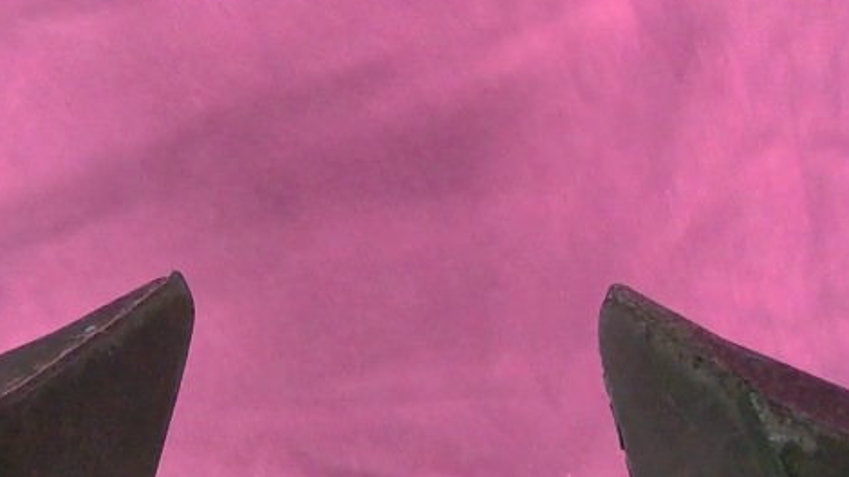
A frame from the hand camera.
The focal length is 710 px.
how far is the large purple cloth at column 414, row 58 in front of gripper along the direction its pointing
0.066 m
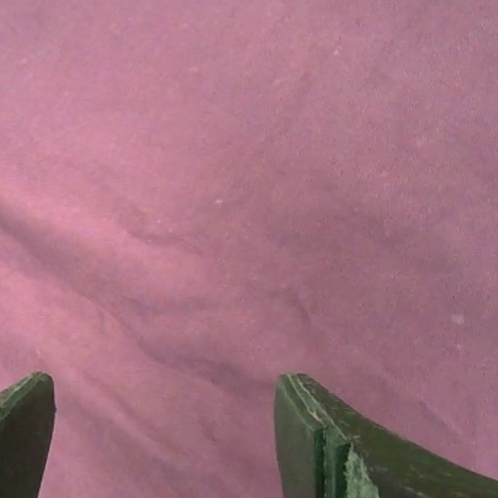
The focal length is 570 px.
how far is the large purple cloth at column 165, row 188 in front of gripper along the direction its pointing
0.103 m
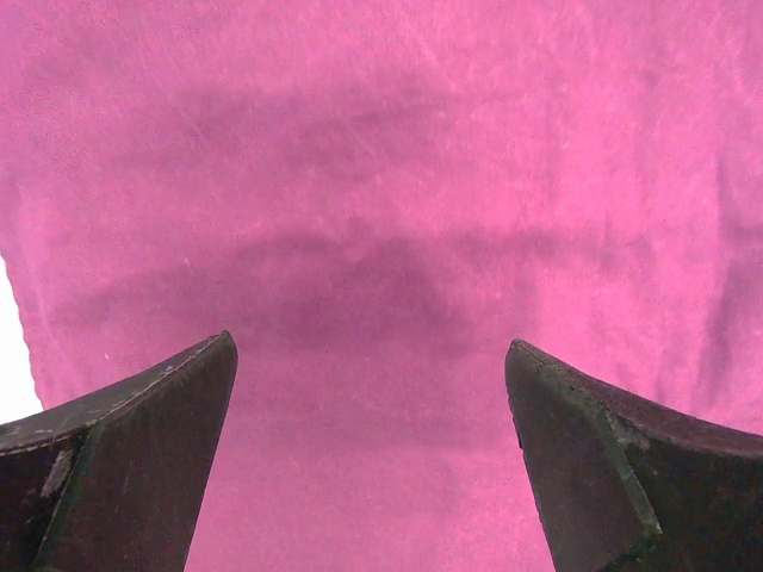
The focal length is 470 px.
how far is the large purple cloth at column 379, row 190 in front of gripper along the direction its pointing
0.052 m
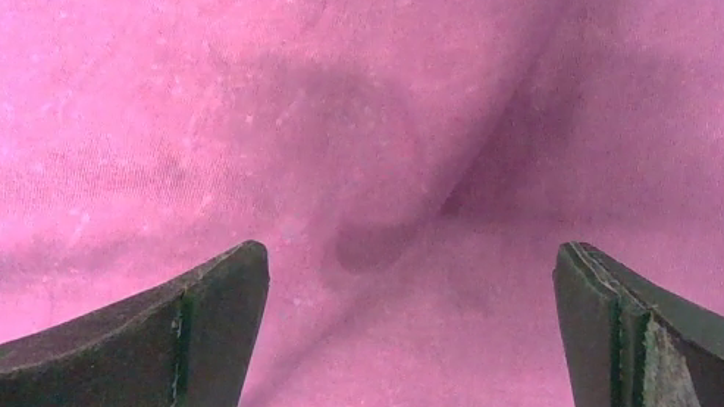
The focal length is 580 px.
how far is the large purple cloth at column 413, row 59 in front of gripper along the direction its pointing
0.052 m
